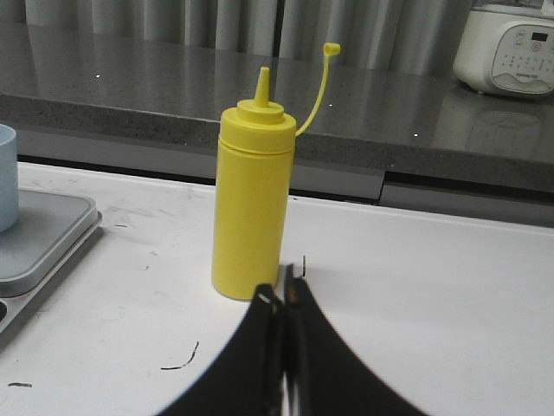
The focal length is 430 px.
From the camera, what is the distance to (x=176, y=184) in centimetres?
58.9

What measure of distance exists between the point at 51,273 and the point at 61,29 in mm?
943

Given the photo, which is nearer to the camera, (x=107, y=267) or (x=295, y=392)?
(x=295, y=392)

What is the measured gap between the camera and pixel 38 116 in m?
0.566

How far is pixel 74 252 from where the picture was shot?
1.398 ft

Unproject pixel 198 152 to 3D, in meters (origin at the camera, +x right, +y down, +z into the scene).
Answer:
(-0.103, -0.062, 0.580)

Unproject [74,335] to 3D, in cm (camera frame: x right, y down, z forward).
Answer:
(-15.4, 10.6, 33.1)

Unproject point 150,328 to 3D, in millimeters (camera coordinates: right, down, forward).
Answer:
(-101, 106, 347)

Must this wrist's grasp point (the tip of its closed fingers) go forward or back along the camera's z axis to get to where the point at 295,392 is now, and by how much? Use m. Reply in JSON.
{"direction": "back", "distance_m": 0.041}

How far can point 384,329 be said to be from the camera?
376 mm

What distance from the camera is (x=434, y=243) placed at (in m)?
0.519

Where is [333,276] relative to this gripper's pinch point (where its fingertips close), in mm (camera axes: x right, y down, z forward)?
(58, 49, 324)

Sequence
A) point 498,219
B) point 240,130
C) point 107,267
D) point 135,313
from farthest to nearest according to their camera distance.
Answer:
point 498,219, point 107,267, point 135,313, point 240,130

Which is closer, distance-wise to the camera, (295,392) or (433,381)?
(295,392)

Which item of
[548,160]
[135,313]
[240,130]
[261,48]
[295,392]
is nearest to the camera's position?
[295,392]

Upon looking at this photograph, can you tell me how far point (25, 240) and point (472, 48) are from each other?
90.6 cm

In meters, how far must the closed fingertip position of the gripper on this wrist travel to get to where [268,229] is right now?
0.239

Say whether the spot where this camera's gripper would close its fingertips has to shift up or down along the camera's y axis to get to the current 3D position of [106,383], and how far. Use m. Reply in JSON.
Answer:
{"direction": "down", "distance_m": 0.096}

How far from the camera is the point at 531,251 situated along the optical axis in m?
0.528

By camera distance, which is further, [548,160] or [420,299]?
[548,160]

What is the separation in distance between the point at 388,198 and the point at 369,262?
6.17 inches

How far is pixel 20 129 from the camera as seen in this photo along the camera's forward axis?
1.915ft

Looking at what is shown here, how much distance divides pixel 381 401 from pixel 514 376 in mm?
348

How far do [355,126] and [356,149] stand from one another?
6.5 cm

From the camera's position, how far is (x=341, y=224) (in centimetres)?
53.9

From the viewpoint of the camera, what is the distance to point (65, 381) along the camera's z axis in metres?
0.295

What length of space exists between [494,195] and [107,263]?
496 millimetres
